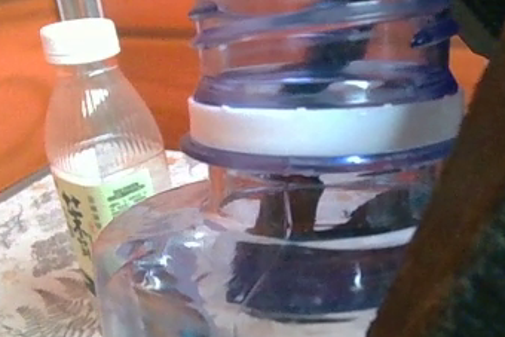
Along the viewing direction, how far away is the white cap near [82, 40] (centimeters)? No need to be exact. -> 31 centimeters
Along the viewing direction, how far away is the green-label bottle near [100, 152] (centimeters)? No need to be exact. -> 34 centimeters
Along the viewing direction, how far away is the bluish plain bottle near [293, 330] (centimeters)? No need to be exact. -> 6 centimeters
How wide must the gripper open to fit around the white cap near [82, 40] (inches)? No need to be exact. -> 1 inch
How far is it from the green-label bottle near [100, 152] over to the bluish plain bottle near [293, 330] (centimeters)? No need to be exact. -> 31 centimeters
